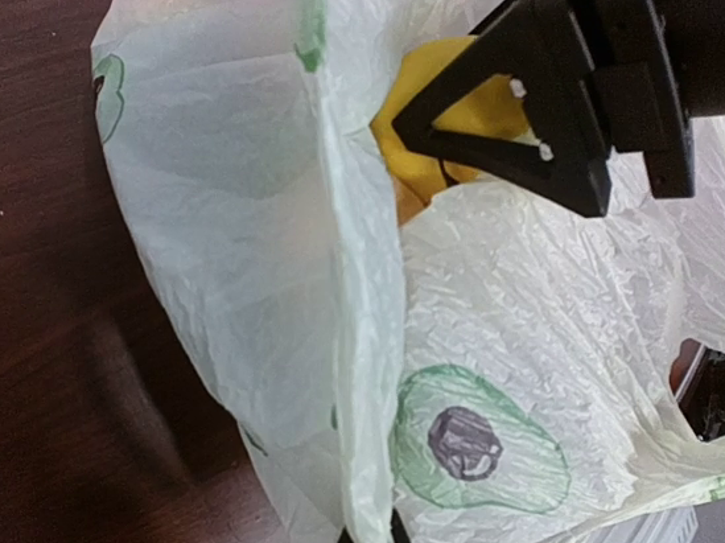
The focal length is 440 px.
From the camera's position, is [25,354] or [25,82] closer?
[25,354]

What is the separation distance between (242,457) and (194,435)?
0.073ft

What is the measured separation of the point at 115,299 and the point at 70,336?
0.03 meters

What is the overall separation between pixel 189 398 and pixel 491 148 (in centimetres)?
15.2

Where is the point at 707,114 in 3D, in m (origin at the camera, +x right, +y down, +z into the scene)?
(0.102, -0.049, 0.100)

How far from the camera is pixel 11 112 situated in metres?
0.17

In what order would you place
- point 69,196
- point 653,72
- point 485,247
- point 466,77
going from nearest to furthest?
point 653,72
point 466,77
point 485,247
point 69,196

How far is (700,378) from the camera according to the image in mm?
358

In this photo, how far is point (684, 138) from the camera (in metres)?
0.09

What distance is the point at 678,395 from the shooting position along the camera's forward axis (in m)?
0.33

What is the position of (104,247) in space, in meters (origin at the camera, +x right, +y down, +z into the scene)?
(-0.116, -0.012, 0.178)

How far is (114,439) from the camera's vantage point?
15.2cm

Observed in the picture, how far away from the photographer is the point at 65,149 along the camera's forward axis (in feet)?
0.60

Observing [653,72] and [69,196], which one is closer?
[653,72]

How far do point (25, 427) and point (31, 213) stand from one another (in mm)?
96

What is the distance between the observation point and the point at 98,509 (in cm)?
13.8

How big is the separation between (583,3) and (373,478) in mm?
112

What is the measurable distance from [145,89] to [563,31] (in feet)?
0.51

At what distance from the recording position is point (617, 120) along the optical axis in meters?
0.10

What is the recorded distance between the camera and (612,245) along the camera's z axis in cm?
17.3

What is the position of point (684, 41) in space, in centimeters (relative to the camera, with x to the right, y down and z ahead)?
(8.5, -6.3, 8.7)

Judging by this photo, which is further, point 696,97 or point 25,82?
point 25,82

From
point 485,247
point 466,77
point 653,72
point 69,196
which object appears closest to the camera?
point 653,72
